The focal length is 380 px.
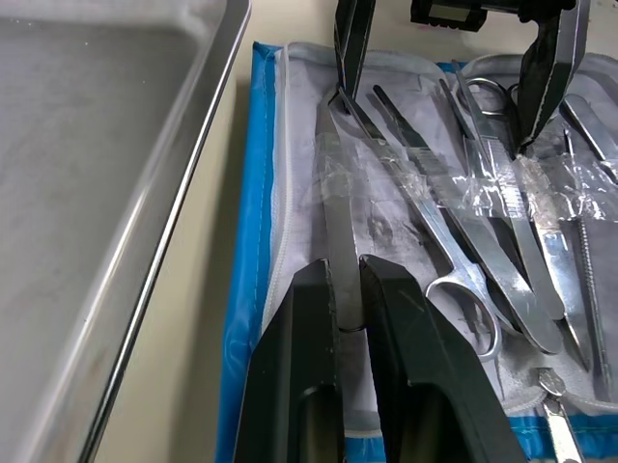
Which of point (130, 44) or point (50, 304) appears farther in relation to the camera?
point (130, 44)

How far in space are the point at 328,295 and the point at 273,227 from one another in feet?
0.174

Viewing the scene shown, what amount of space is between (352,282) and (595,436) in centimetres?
7.6

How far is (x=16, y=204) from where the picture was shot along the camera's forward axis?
0.502 feet

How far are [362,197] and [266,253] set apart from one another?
0.120 feet

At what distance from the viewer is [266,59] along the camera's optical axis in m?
0.178

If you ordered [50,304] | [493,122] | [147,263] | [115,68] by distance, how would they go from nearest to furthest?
[147,263] → [50,304] → [493,122] → [115,68]

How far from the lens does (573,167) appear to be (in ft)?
0.494

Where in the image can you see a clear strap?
(387, 182)

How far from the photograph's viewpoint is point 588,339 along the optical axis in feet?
0.372

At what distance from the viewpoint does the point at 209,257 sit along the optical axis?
13.4 centimetres

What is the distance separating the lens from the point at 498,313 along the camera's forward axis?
111mm

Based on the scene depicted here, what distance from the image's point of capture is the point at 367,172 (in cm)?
13.3

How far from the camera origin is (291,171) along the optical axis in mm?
139

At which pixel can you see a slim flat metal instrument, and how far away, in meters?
(337, 226), 0.113 meters

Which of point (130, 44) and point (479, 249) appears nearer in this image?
point (479, 249)

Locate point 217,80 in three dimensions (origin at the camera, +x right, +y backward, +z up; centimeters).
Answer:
(-3.8, -15.1, 6.1)

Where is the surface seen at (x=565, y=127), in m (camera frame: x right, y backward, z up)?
(0.112, -0.165, 0.046)

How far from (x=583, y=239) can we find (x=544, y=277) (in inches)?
1.02
